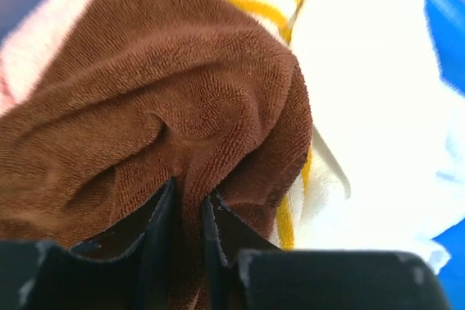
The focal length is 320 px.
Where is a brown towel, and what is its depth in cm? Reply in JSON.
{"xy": [166, 84], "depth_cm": 13.3}
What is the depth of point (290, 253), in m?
0.03
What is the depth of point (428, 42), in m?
0.18
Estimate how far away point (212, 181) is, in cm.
12.3
